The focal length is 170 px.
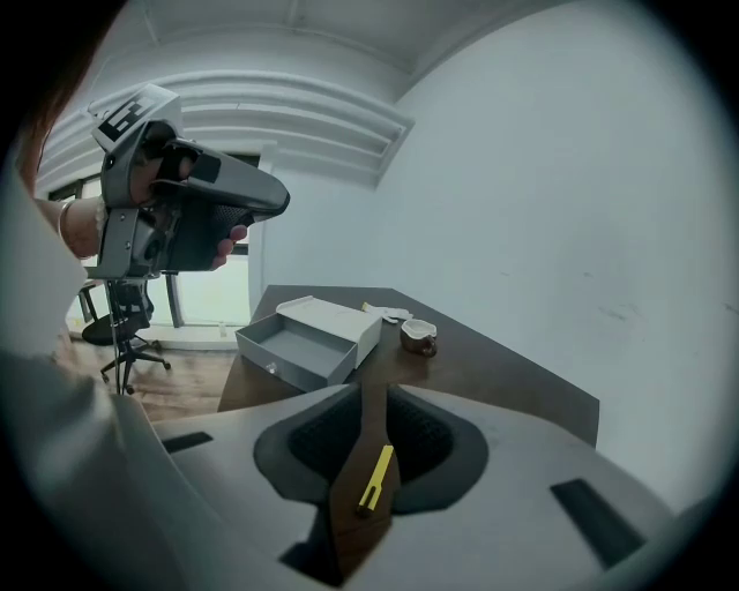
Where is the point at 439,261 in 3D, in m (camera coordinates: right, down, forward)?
(0.345, -0.198, 0.867)

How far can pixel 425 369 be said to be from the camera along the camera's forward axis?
39.0 centimetres

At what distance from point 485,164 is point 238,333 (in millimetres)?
1065

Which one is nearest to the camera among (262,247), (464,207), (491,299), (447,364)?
(447,364)

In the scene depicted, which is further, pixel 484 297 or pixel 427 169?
pixel 427 169

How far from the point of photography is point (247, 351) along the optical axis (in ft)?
1.035

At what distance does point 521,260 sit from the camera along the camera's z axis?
0.502m

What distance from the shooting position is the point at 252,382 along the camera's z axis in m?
0.268

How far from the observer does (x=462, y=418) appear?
6.2cm

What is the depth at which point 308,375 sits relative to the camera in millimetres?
261

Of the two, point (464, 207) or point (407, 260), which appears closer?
point (464, 207)

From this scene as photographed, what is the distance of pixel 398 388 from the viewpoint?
0.098 metres

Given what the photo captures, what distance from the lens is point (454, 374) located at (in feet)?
1.248

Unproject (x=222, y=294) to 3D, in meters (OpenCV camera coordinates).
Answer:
(-1.580, -0.048, 1.495)

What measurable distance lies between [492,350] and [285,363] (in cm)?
60.1

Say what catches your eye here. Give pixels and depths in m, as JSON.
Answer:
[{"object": "dark table", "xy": [508, 376], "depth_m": 0.370}]

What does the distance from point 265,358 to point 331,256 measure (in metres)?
1.421

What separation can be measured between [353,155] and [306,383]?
6.196ft
